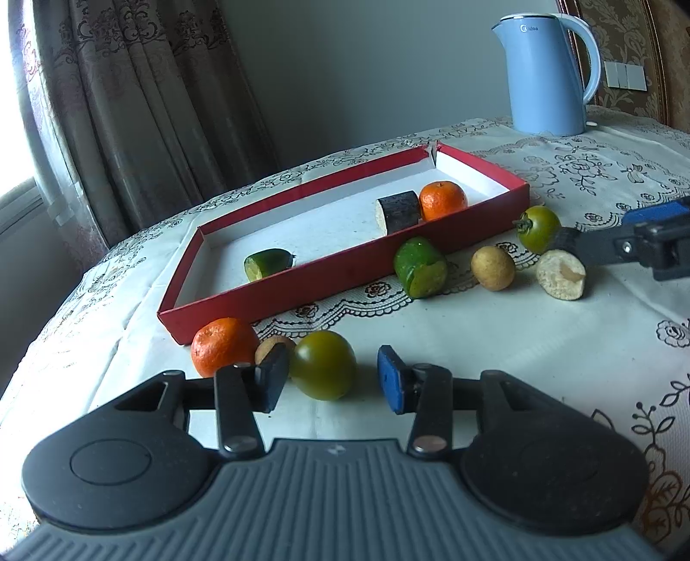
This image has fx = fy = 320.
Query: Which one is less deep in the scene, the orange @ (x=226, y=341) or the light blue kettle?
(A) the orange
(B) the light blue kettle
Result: (A) the orange
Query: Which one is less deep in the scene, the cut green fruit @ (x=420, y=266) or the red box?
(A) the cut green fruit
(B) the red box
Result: (A) the cut green fruit
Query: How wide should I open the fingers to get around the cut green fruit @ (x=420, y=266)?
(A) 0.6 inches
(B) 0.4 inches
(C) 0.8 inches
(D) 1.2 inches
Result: (D) 1.2 inches
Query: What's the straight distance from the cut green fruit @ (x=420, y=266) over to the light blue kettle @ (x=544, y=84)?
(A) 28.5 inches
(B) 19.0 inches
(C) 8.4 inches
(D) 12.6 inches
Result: (B) 19.0 inches
